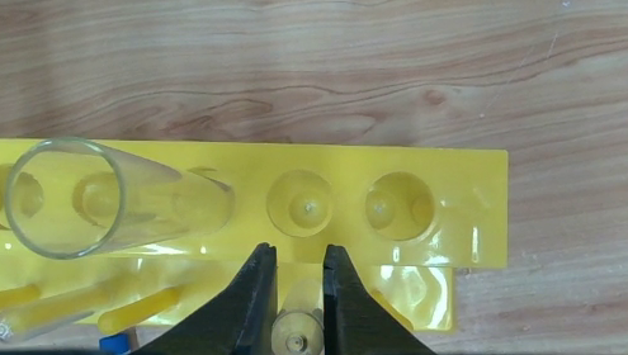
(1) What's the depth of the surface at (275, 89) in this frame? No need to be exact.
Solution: 27 cm
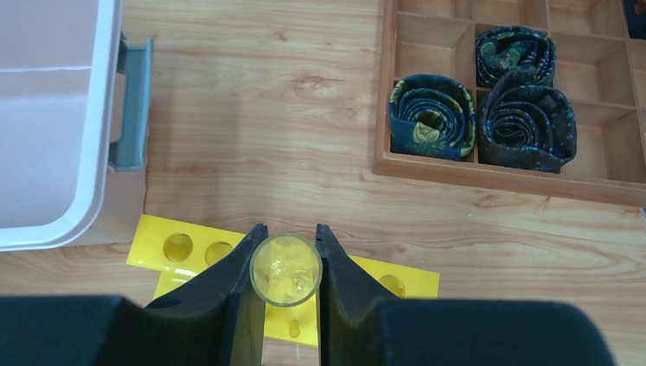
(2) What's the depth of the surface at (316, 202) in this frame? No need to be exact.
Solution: 38 cm
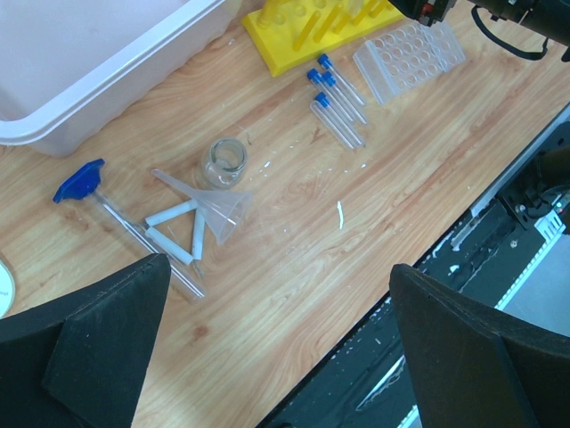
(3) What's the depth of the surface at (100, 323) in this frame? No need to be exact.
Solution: 9 cm
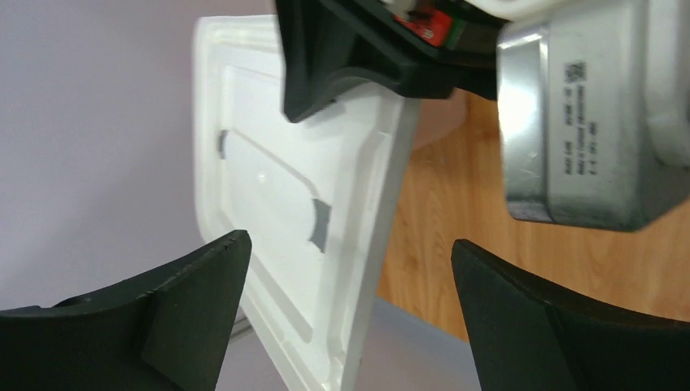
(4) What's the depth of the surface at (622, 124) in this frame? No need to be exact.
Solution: 6 cm
